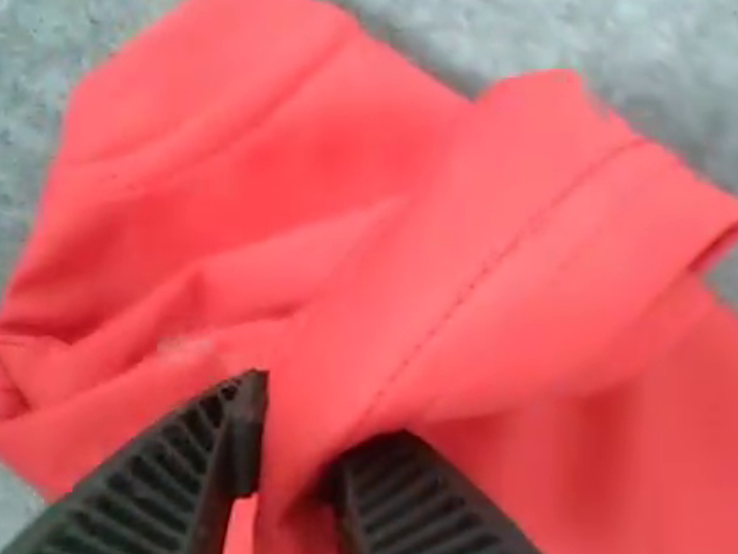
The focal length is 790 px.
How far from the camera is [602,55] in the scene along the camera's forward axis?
0.181 meters

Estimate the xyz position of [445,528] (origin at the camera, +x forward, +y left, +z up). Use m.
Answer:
(0.097, -0.009, -0.030)

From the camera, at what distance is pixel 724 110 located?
0.182 meters

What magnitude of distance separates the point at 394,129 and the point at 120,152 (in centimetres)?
5.8

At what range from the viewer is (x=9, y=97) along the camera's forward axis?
184mm

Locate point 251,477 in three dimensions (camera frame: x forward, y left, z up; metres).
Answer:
(0.121, 0.018, -0.031)

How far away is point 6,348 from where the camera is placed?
17.2 cm

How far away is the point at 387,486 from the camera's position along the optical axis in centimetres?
10.7

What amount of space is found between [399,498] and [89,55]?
131mm

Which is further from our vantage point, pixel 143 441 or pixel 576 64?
pixel 576 64

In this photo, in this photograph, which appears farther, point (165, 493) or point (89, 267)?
point (89, 267)

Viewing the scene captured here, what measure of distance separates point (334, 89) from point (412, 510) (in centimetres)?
9.3

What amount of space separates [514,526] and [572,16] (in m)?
0.124

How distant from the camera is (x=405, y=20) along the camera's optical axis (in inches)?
7.09

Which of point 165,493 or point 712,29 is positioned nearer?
point 165,493

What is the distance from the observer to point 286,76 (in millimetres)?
163

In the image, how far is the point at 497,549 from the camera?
0.093 meters

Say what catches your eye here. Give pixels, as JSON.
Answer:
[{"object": "half-folded red shirt", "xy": [468, 267]}]
